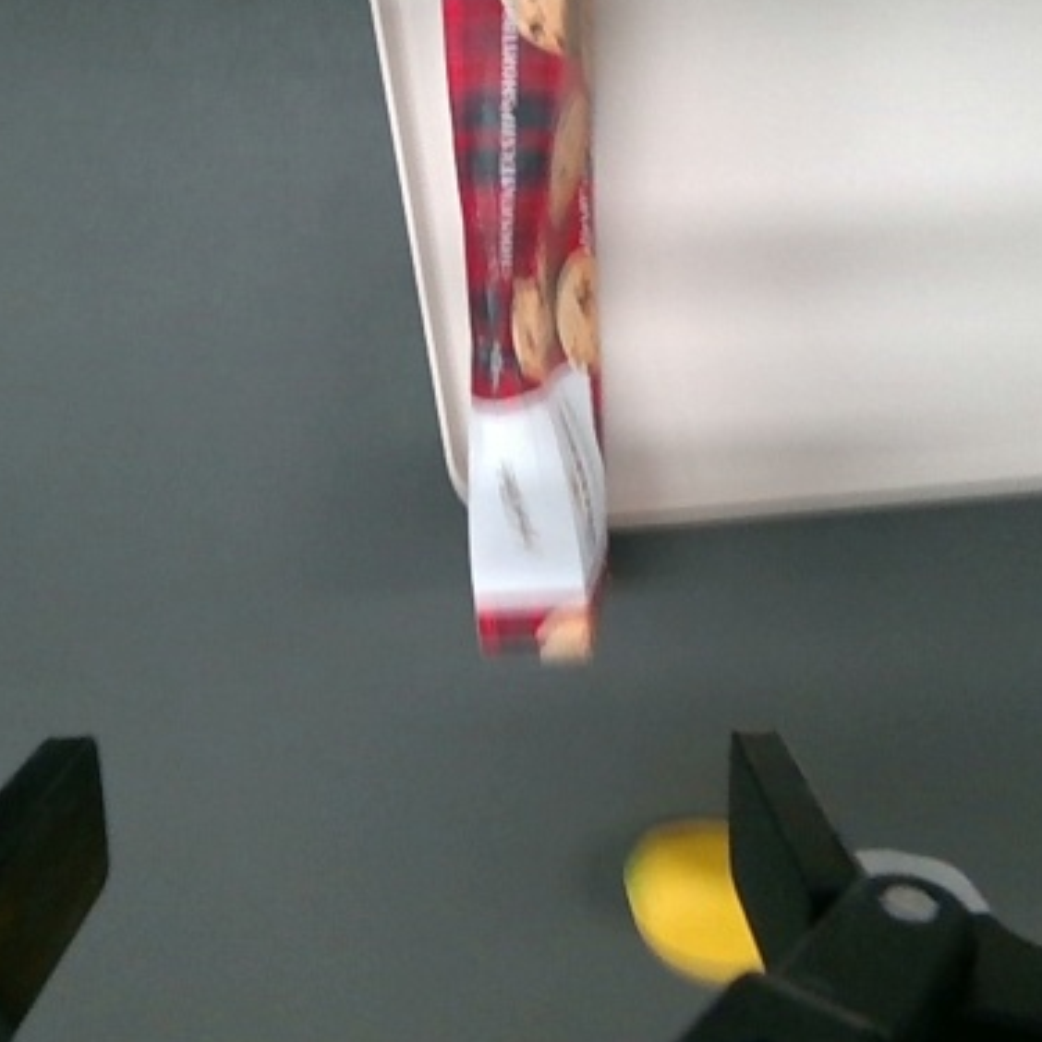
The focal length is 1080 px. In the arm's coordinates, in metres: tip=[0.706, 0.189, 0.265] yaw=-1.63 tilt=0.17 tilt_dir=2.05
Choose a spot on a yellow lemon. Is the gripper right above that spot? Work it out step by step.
Yellow lemon: at (685, 893)
Spot straight below the gripper: (529, 418)
Offset right in the image ≈ 0.058 m
Offset up in the image ≈ -0.218 m
Image right, in the arm's axes = (cos(yaw), sin(yaw)) = (cos(-1.63), sin(-1.63)) = (-0.059, -0.998)
Image up, in the arm's axes = (-sin(yaw), cos(yaw)) = (0.998, -0.059)
Move = offset right × image right + offset up × image up = 0.058 × (-0.059, -0.998) + (-0.218) × (0.998, -0.059) = (-0.221, -0.045) m
Target = tip + move = (0.706, 0.189) + (-0.221, -0.045) = (0.485, 0.144) m
Length of the move = √((-0.221)² + (-0.045)²) = 0.226 m
Lined up (within 0.02 m)? 0.226 ≥ 0.02, so no
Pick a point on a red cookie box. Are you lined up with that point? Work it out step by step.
Red cookie box: at (525, 284)
Spot straight below the gripper: (529, 418)
Offset right in the image ≈ -0.001 m
Offset up in the image ≈ 0.042 m
Image right, in the arm's axes = (cos(yaw), sin(yaw)) = (cos(-1.63), sin(-1.63)) = (-0.059, -0.998)
Image up, in the arm's axes = (-sin(yaw), cos(yaw)) = (0.998, -0.059)
Move = offset right × image right + offset up × image up = -0.001 × (-0.059, -0.998) + 0.042 × (0.998, -0.059) = (0.042, -0.001) m
Target = tip + move = (0.706, 0.189) + (0.042, -0.001) = (0.748, 0.188) m
Length of the move = √(0.042² + (-0.001)²) = 0.042 m
Lined up (within 0.02 m)? 0.042 ≥ 0.02, so no
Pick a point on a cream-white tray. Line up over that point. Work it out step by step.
Cream-white tray: at (979, 131)
Spot straight below the gripper: (529, 418)
Offset right in the image ≈ 0.146 m
Offset up in the image ≈ 0.085 m
Image right, in the arm's axes = (cos(yaw), sin(yaw)) = (cos(-1.63), sin(-1.63)) = (-0.059, -0.998)
Image up, in the arm's axes = (-sin(yaw), cos(yaw)) = (0.998, -0.059)
Move = offset right × image right + offset up × image up = 0.146 × (-0.059, -0.998) + 0.085 × (0.998, -0.059) = (0.076, -0.151) m
Target = tip + move = (0.706, 0.189) + (0.076, -0.151) = (0.782, 0.038) m
Length of the move = √(0.076² + (-0.151)²) = 0.169 m
Lined up already (within 0.02 m)? 0.169 ≥ 0.02, so no
